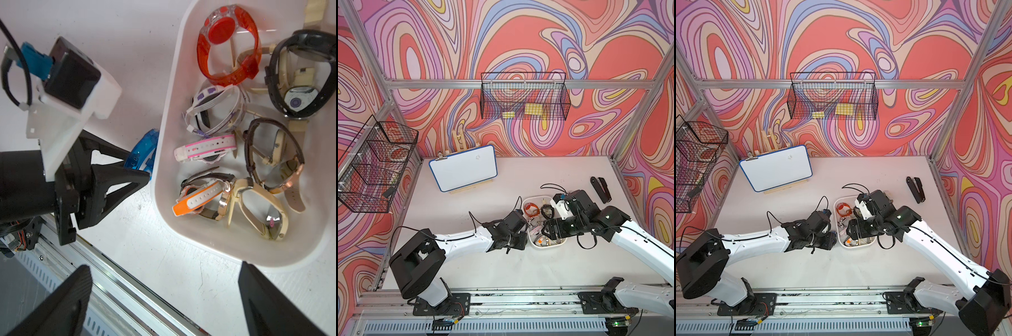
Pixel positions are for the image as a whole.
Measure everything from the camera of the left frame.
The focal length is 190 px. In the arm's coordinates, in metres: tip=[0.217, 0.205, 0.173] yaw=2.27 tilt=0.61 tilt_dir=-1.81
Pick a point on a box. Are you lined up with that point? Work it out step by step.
Box: at (286, 256)
Spot straight below the gripper: (215, 215)
Offset right in the image ~ 0.069 m
Offset up in the image ~ -0.022 m
Image right, in the arm's axes = (cos(yaw), sin(yaw)) = (cos(2.27), sin(2.27)) = (-0.644, 0.765)
Image up, in the arm's axes = (-sin(yaw), cos(yaw)) = (-0.765, -0.644)
Move = offset right * image right + offset up * image up = 0.069 * (-0.644, 0.765) + (-0.022) * (-0.765, -0.644) = (-0.028, 0.067) m
New position = tip + move = (0.217, 0.205) + (-0.028, 0.067) = (0.189, 0.272) m
Distance to move = sqrt((-0.028)**2 + 0.067**2) = 0.073 m
Lined up (within 0.02 m)? 0.073 >= 0.02, so no
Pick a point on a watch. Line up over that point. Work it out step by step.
Watch: at (142, 151)
Spot straight below the gripper: (215, 215)
Offset right in the image ~ -0.081 m
Offset up in the image ~ 0.072 m
Image right, in the arm's axes = (cos(yaw), sin(yaw)) = (cos(2.27), sin(2.27)) = (-0.644, 0.765)
Image up, in the arm's axes = (-sin(yaw), cos(yaw)) = (-0.765, -0.644)
Move = offset right * image right + offset up * image up = -0.081 * (-0.644, 0.765) + 0.072 * (-0.765, -0.644) = (-0.003, -0.108) m
New position = tip + move = (0.217, 0.205) + (-0.003, -0.108) = (0.214, 0.097) m
Distance to move = sqrt((-0.003)**2 + (-0.108)**2) = 0.108 m
Lined up before the move (within 0.02 m)? 0.108 >= 0.02, so no
